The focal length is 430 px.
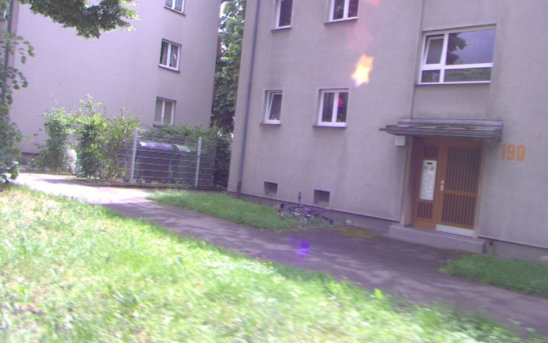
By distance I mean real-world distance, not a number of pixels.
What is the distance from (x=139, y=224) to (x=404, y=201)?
5.98 metres

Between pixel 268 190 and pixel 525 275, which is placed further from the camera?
pixel 268 190

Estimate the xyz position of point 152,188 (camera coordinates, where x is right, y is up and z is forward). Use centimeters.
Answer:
(-386, -52, 1430)

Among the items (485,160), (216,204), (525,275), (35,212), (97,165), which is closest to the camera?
(525,275)

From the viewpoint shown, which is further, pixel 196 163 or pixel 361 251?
pixel 196 163

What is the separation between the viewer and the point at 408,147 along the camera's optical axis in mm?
10068

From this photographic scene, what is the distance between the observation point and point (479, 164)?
942 centimetres

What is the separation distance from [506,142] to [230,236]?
5.88 m

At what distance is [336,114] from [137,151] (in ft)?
21.1

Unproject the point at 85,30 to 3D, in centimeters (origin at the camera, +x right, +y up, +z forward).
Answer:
(-486, 351, 1178)

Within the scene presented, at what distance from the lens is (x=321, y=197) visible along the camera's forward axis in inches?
470

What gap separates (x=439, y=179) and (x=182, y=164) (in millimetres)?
9008

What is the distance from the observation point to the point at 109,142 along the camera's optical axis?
1318 centimetres

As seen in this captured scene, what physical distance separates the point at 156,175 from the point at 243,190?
3.01 metres

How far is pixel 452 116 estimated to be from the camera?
9456 mm

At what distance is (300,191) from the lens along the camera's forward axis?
12161mm

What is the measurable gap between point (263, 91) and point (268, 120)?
0.86 meters

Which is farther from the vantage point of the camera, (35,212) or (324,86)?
(324,86)

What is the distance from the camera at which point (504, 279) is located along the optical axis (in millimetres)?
6142

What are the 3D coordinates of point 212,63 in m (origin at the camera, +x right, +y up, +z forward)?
(-3.25, 5.57, 23.83)

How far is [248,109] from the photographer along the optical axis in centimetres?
1360

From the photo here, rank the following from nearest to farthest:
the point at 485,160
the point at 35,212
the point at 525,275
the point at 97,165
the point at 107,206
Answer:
the point at 525,275, the point at 35,212, the point at 485,160, the point at 107,206, the point at 97,165

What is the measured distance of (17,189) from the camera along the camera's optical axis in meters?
9.81
